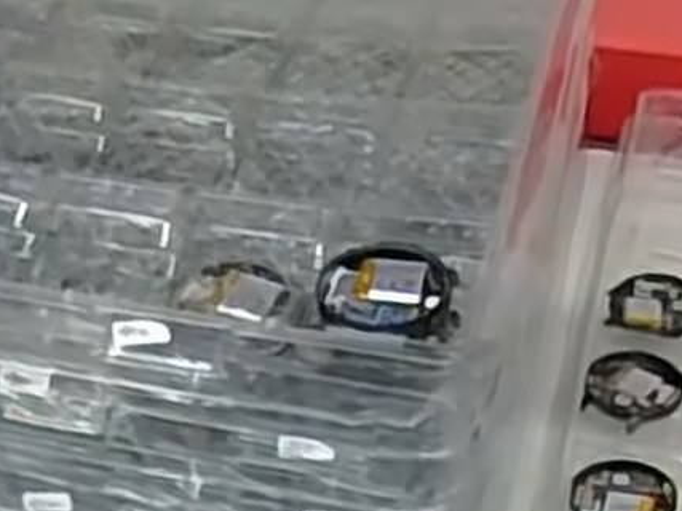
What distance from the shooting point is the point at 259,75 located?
56.3cm

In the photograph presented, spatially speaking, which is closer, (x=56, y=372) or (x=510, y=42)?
(x=56, y=372)

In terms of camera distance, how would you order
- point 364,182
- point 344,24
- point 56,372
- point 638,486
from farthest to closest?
point 344,24 > point 638,486 > point 364,182 > point 56,372

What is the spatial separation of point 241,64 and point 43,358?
7.24 inches

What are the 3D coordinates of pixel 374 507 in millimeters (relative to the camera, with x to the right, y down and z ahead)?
(11, 86, 433)

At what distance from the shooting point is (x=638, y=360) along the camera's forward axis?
610mm

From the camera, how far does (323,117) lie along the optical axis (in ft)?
1.743

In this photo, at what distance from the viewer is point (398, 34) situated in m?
0.589

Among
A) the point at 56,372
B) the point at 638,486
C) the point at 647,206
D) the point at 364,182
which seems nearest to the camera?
the point at 56,372

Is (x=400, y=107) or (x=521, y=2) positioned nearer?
(x=400, y=107)

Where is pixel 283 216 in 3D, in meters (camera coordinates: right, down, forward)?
(-0.022, -0.015, 0.479)

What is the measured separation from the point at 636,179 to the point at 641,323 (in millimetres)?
135

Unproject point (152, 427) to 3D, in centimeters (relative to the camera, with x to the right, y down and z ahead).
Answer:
(-6.6, 6.0, 44.5)

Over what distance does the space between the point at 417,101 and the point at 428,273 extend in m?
0.123

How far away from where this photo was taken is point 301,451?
43.6 centimetres

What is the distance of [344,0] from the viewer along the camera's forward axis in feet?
2.018

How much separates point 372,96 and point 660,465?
204mm

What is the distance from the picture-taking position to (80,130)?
0.533 m

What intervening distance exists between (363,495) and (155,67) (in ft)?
0.769

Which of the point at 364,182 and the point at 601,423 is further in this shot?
the point at 601,423

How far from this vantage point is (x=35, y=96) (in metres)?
0.557

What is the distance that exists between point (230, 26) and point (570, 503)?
26.8 centimetres

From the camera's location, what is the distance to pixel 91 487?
469 mm
